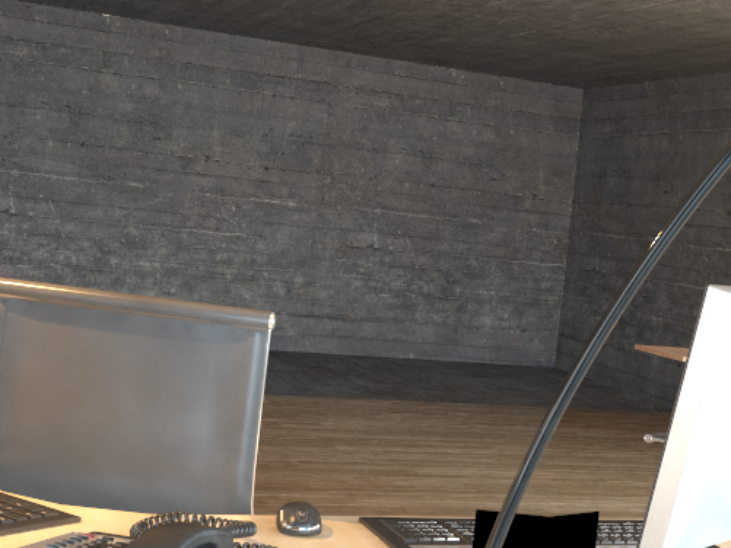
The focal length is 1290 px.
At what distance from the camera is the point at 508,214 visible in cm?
1162

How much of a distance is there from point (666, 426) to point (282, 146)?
14.1ft

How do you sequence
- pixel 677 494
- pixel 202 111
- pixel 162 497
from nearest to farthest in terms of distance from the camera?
pixel 677 494, pixel 162 497, pixel 202 111

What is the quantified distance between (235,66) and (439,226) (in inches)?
89.7

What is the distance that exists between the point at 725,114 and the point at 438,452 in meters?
4.30

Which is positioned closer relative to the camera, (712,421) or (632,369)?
(712,421)

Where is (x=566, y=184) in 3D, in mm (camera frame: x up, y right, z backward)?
(827, 1861, -11778)

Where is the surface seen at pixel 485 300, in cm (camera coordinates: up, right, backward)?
(-24, 108, -1162)

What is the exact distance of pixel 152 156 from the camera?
10623mm

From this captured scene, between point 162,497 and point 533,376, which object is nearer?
point 162,497

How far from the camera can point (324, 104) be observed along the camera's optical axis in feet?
36.2

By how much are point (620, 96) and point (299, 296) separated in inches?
129

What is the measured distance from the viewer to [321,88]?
1100cm

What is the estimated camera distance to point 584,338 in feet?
37.3

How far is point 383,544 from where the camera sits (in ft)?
5.62

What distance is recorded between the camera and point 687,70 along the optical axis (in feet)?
31.8

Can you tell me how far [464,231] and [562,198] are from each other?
1.01 m

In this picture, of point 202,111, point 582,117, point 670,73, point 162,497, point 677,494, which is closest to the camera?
point 677,494

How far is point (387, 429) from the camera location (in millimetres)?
7105

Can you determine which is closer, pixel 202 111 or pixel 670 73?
pixel 670 73

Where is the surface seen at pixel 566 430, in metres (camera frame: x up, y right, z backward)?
(-0.93, 1.20, -7.64)

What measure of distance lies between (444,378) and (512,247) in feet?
6.22

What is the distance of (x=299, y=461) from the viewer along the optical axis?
601 centimetres
